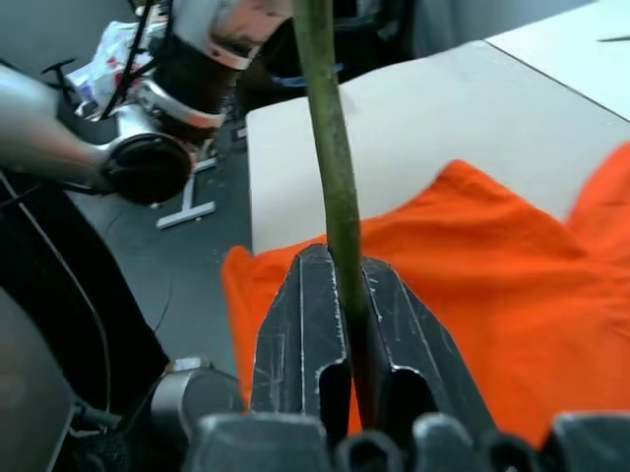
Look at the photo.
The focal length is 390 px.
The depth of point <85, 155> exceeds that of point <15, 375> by 6 cm.
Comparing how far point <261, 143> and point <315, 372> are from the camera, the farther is point <261, 143>.
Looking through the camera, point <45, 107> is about 27 cm away.
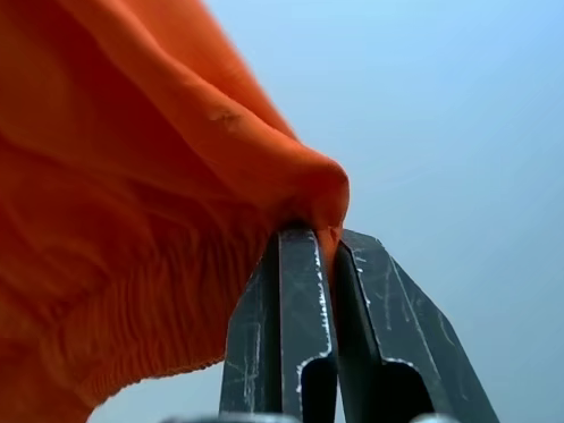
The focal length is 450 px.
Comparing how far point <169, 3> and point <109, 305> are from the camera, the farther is point <109, 305>.
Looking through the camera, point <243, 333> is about 7 cm away.
